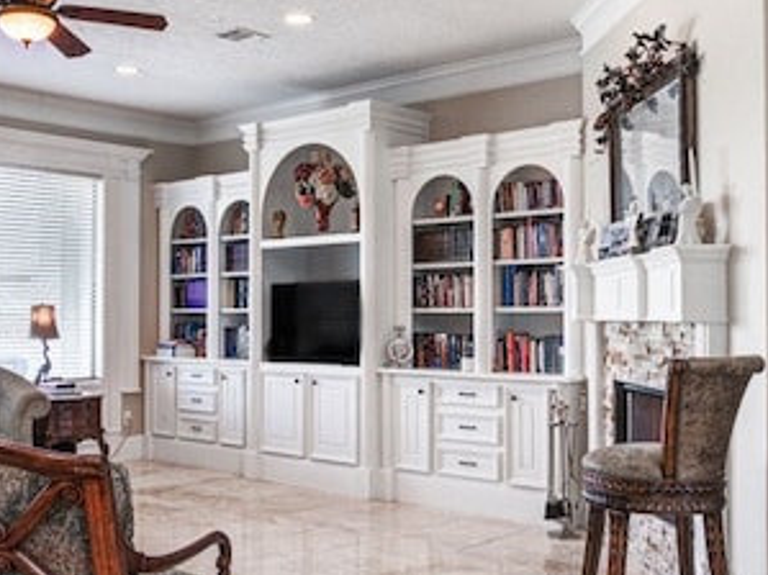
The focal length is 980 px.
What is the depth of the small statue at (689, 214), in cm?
372.7
